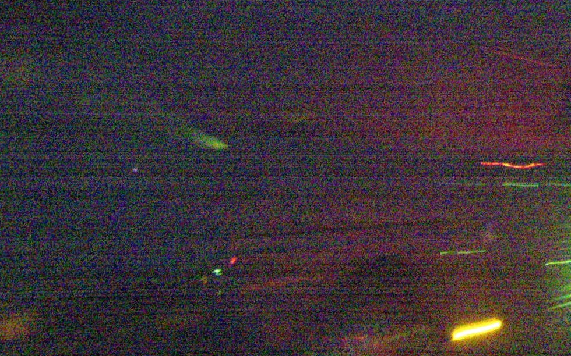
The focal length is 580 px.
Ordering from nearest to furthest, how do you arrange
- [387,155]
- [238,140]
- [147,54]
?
1. [147,54]
2. [238,140]
3. [387,155]

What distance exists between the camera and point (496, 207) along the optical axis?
3.46 metres

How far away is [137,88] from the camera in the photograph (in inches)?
81.6

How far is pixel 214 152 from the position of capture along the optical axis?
233 cm

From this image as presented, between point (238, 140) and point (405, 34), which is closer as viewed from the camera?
point (238, 140)

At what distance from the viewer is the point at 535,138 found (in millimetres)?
3681

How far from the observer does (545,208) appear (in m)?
3.78

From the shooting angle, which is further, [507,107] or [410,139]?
[507,107]

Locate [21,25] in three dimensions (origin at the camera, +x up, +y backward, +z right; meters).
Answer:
(0.46, -1.88, -0.81)

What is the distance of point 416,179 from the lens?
10.1ft

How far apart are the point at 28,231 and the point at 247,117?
926mm

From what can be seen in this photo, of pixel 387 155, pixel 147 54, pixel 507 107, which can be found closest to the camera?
pixel 147 54

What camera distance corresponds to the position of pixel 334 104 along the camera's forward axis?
2.73m

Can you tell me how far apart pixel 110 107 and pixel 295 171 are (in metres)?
0.85

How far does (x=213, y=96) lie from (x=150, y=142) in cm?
31

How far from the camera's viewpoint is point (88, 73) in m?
2.09

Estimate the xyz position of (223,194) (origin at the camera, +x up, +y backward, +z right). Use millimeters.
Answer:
(-64, -2378, -246)

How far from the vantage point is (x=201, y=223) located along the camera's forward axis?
2305mm

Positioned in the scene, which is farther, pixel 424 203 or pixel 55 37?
pixel 424 203

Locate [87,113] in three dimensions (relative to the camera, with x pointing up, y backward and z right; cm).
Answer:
(21, -204, -67)

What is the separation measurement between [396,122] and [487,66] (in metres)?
0.83

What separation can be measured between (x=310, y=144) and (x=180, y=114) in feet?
2.19

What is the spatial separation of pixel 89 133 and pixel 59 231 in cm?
33
